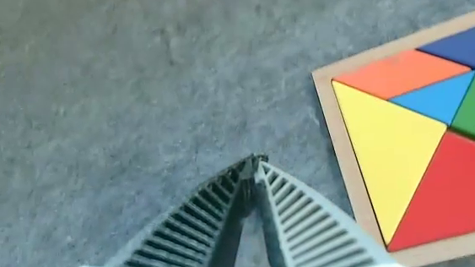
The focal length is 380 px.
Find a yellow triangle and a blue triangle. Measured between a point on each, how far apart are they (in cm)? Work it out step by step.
Yellow triangle: at (394, 139), depth ≈ 20.8 cm
Blue triangle: at (439, 100), depth ≈ 20.6 cm
Difference across the image ≈ 3.2 cm
Depth difference = 20.8 - 20.6 = 0.2 cm
Straight-line distance = √(difference across the image² + depth difference²) = √(3.2² + 0.2²) = 3.2 cm
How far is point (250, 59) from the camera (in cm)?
27.7
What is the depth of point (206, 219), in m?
0.10
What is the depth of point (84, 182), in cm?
29.2
